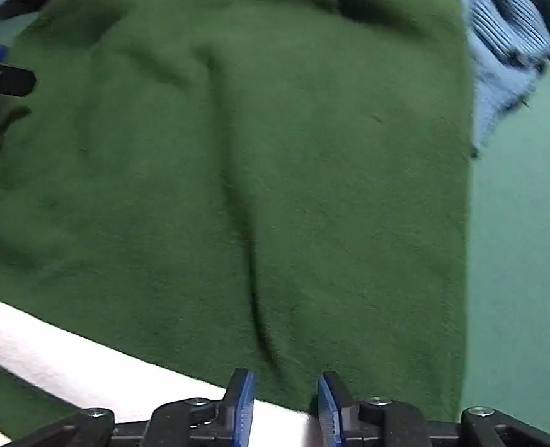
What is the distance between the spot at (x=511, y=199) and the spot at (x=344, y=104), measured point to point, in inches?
~4.1in
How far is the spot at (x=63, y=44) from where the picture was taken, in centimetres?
It's about 31.5cm away.
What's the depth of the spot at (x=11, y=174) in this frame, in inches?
Roughly 10.6in.
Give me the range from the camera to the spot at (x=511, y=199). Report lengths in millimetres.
Maybe 218mm.
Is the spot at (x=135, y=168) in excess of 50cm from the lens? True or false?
false
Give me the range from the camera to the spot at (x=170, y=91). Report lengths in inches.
I'd estimate 11.5in.
